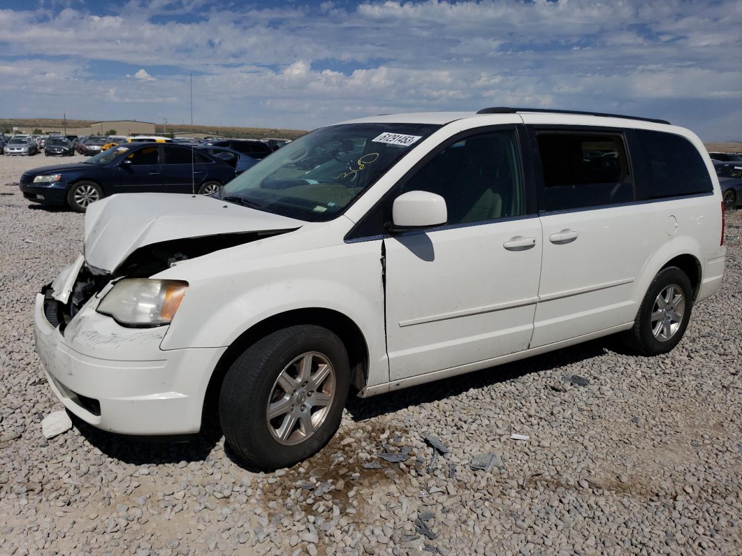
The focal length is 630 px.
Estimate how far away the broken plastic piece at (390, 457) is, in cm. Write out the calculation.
Endpoints: (377, 457), (407, 457)
True span ≈ 17.4 cm
Span in the image = 407 - 377 = 30 px
Distance = focal length × true span / span in the image = 630 × 17.4 / 30 = 365.4 cm
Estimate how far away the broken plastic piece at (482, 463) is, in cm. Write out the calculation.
Endpoints: (470, 462), (494, 462)
True span ≈ 13.8 cm
Span in the image = 494 - 470 = 24 px
Distance = focal length × true span / span in the image = 630 × 13.8 / 24 = 362.2 cm
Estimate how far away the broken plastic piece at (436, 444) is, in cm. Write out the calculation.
Endpoints: (425, 436), (448, 452)
True span ≈ 16.8 cm
Span in the image = √((448 - 425)² + (452 - 436)²) = 28 px
Distance = focal length × true span / span in the image = 630 × 16.8 / 28 = 378.0 cm
